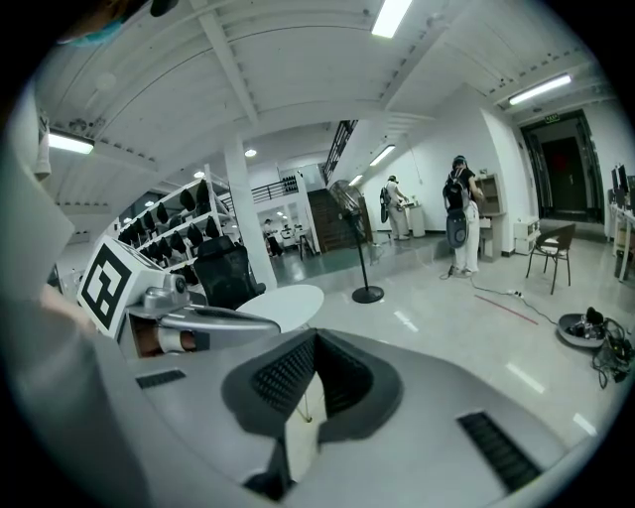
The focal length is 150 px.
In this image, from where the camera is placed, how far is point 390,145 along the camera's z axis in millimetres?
2843

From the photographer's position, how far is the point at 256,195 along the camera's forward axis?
6581 millimetres

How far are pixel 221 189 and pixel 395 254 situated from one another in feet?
9.06

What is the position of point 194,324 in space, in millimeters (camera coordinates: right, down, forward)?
(-100, 56, 92)

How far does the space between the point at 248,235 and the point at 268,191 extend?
5.67 metres

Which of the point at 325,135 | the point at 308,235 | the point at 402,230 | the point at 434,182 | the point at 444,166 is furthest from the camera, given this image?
the point at 325,135

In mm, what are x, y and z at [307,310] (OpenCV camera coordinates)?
(-58, 230, 597)

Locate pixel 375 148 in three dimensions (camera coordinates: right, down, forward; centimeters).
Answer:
(145.2, -284.0, 336.7)

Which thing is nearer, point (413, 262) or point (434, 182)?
point (413, 262)

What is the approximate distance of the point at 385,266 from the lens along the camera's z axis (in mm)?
2221

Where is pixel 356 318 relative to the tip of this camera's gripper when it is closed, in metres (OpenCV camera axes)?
(0.373, 0.610, 1.341)

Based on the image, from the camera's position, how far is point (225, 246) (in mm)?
1220

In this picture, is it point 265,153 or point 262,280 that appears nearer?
point 262,280

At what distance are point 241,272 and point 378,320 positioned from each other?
137.0 centimetres

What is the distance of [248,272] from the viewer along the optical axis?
1.30 metres

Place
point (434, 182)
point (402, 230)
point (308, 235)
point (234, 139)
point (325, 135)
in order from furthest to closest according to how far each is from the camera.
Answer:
point (325, 135) → point (308, 235) → point (402, 230) → point (434, 182) → point (234, 139)

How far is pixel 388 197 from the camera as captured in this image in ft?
10.51

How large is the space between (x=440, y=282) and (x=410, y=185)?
2866 mm

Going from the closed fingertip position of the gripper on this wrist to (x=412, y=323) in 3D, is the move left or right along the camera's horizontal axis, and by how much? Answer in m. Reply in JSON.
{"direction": "right", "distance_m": 0.814}

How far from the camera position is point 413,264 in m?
2.25

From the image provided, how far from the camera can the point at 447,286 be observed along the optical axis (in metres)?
1.46

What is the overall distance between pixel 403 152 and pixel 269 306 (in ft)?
14.67

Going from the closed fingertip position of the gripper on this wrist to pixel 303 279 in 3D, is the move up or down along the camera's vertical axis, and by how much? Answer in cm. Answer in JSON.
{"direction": "down", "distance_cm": 31.1}

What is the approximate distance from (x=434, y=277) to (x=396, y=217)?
6.310 ft

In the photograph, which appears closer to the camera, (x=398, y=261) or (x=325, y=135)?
(x=398, y=261)

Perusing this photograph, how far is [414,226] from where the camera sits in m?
3.14

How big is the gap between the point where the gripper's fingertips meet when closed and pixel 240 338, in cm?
6.5
